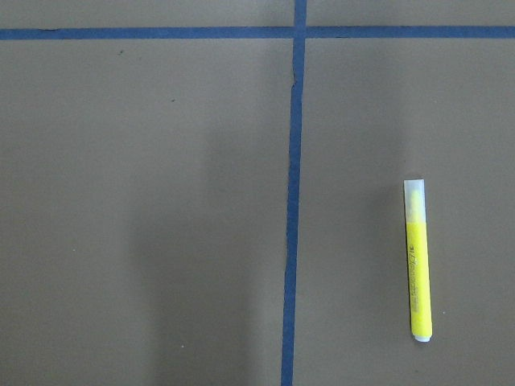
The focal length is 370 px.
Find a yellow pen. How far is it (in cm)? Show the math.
Location: (414, 186)
Endpoints: (413, 180), (422, 341)
Size in pixels = √((422 - 413)² + (341 - 180)²) = 161 px
Real size ≈ 13.3 cm
Depth = focal length × real size / size in pixels = 370 × 13.3 / 161 = 30.6 cm
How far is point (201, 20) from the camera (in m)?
0.329
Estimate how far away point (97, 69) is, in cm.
33.7
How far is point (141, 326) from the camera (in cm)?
33.5
